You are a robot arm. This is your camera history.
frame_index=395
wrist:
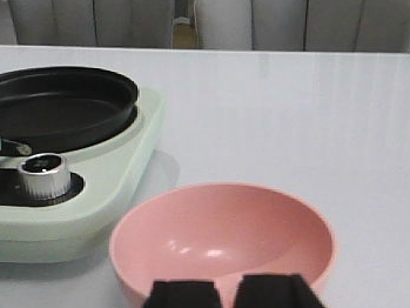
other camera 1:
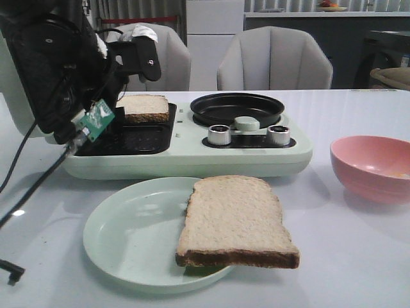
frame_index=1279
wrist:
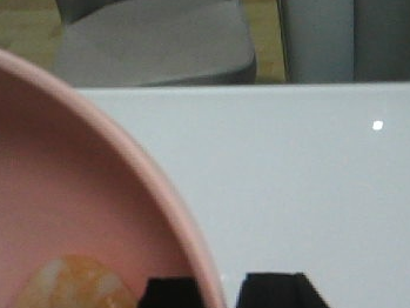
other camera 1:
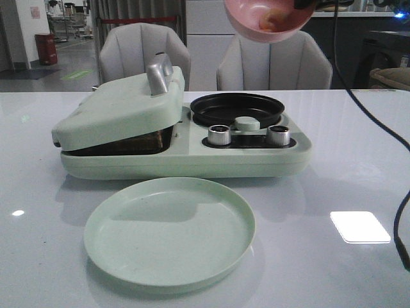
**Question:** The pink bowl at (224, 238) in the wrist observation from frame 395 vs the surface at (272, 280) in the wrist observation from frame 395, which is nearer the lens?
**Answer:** The surface at (272, 280) in the wrist observation from frame 395

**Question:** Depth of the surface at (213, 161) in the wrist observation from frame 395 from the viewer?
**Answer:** 55.5 centimeters

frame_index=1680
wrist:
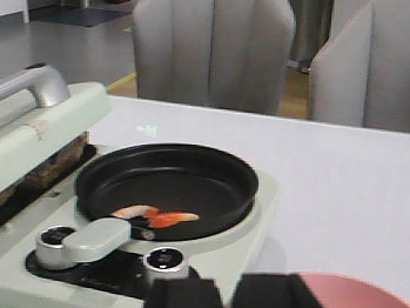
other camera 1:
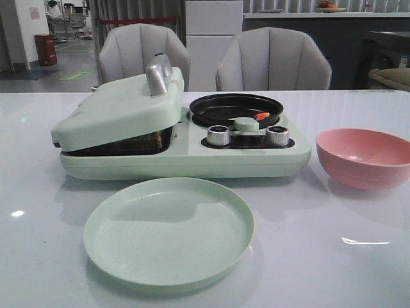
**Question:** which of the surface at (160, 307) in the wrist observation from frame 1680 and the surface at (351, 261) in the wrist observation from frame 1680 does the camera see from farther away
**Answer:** The surface at (351, 261) in the wrist observation from frame 1680

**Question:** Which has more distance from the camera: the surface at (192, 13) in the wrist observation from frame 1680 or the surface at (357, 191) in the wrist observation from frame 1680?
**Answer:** The surface at (192, 13) in the wrist observation from frame 1680

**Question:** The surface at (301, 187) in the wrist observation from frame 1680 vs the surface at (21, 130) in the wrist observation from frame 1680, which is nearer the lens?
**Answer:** The surface at (21, 130) in the wrist observation from frame 1680

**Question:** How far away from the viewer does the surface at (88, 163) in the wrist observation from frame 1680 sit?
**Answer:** 54.3 centimeters

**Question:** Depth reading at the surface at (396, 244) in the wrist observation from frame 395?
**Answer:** 42.8 centimeters

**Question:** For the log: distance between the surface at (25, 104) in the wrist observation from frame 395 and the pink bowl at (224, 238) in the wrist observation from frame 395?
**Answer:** 26.0 centimeters

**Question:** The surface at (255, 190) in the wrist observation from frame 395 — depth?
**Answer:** 39.4 centimeters

